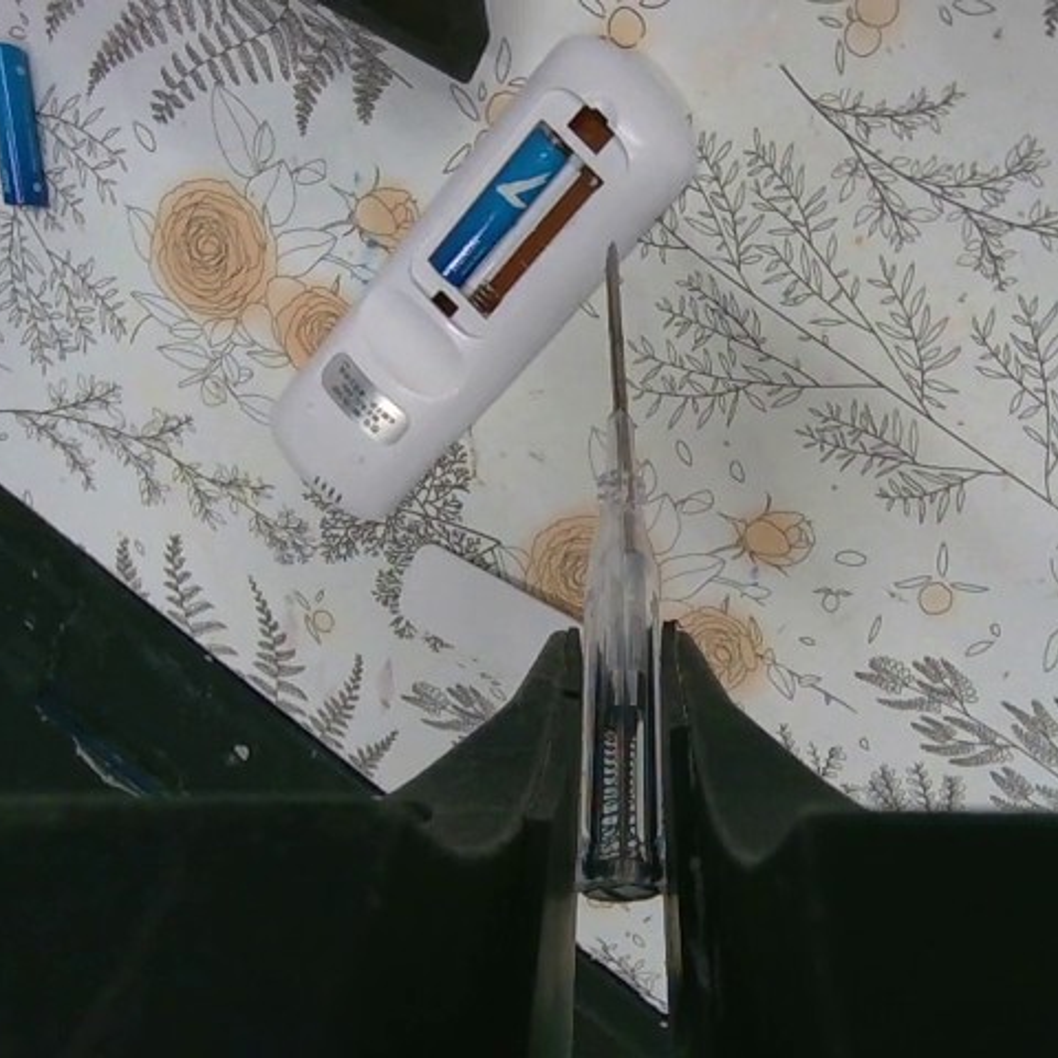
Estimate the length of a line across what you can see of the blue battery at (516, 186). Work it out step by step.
Physical span ≈ 4.4 cm
Edges: (442, 277), (557, 137)
Span in the image = √((557 − 442)² + (277 − 137)²) = 181 px
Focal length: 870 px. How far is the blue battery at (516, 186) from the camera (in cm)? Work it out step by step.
Depth = focal length × physical span ÷ span in the image = 870 × 4.4 ÷ 181 = 21.1 cm
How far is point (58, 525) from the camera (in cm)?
28.8
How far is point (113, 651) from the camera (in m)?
0.300
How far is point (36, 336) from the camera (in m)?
0.270
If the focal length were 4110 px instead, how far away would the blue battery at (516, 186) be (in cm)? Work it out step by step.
Depth = focal length × physical span ÷ span in the image = 4110 × 4.4 ÷ 181 = 99.9 cm
